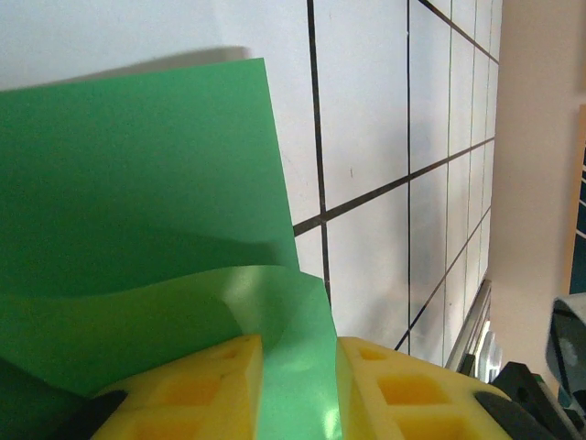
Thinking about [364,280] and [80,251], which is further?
[364,280]

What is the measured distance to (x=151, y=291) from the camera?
71 mm

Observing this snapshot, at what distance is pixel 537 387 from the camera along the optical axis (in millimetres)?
167

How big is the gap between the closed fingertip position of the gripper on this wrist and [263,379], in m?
0.012

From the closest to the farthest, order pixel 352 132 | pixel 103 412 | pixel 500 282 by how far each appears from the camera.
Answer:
pixel 103 412
pixel 352 132
pixel 500 282

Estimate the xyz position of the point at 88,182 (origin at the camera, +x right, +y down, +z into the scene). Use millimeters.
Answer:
(-35, -7, 62)

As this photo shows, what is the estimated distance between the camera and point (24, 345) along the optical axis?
5.6 centimetres

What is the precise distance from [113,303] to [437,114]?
251 mm

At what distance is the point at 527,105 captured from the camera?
1.747 ft

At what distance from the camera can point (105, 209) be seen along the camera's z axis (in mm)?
65

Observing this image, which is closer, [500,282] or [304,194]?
[304,194]

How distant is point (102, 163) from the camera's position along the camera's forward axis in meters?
0.064

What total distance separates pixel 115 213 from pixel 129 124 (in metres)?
0.017

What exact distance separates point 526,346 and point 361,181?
650 millimetres

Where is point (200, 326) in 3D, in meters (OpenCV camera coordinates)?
(-0.020, 0.023, 0.078)

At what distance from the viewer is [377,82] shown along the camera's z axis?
166 mm

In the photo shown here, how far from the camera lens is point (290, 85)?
11.2 centimetres

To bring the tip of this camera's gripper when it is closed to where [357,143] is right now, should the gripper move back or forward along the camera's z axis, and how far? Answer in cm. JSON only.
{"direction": "forward", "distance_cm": 6.0}

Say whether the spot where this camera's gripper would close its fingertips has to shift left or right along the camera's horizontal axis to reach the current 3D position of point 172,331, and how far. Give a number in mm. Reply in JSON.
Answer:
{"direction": "left", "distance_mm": 26}

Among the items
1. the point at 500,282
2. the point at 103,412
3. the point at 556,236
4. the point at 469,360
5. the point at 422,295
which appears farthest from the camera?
the point at 500,282

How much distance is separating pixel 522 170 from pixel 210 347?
617 mm

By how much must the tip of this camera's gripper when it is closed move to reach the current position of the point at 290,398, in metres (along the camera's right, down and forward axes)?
(-0.002, 0.017, 0.010)

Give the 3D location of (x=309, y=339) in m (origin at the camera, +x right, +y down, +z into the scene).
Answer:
(0.005, 0.033, 0.102)

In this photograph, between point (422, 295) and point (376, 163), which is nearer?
point (376, 163)

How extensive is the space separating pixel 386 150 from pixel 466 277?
290 millimetres

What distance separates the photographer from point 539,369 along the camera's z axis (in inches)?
24.67

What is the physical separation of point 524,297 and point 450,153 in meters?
0.448
